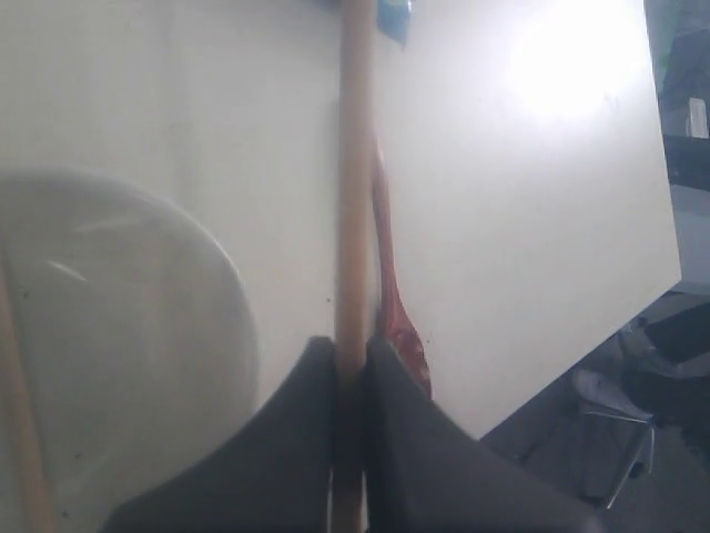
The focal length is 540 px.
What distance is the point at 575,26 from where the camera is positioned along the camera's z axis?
0.502 m

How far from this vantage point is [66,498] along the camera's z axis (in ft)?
0.632

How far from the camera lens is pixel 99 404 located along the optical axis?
0.657 feet

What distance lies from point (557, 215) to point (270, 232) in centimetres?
28.3

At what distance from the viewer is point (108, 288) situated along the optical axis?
0.205m

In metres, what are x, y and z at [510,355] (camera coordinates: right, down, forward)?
(0.113, 0.082, 0.395)

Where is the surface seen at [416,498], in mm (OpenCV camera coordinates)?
(7, 27, 59)

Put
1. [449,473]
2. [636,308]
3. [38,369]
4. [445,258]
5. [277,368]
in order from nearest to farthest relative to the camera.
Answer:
[449,473], [38,369], [277,368], [445,258], [636,308]

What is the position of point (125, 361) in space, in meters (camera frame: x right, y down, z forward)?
(-0.086, 0.045, 0.207)

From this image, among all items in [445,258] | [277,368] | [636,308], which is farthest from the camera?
[636,308]

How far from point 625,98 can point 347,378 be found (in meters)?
0.567

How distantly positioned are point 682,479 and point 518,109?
259.9cm

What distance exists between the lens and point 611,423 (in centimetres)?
209.1

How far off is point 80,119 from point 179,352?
98 mm

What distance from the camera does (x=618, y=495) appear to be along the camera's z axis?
202.0 centimetres

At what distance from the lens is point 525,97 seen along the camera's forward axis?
1.424 feet

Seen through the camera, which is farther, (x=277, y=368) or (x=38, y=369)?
(x=277, y=368)

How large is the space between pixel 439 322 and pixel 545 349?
129mm

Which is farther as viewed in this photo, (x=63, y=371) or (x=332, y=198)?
(x=332, y=198)

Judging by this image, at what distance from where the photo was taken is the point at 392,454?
0.071 metres

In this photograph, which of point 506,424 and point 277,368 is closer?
point 277,368

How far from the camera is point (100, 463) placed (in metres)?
0.199
